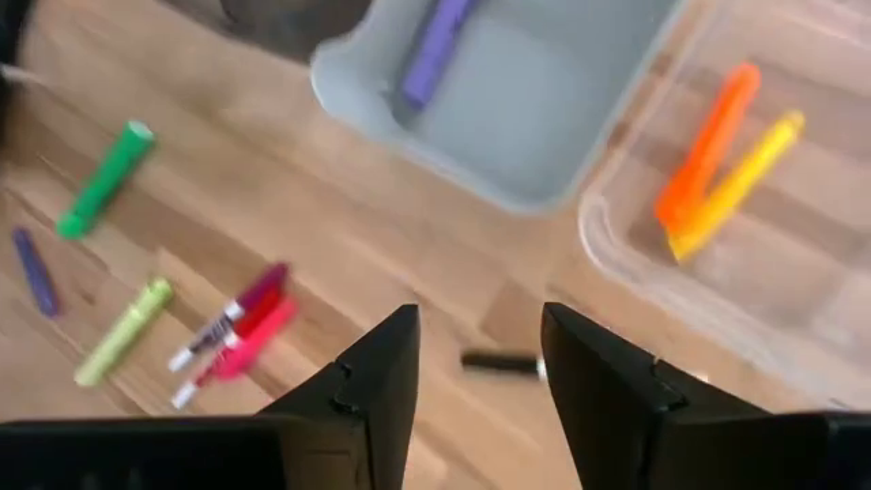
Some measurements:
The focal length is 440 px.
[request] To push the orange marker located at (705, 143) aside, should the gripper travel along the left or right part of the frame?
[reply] Right.
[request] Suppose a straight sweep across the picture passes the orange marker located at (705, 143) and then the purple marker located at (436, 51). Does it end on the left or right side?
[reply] Left.
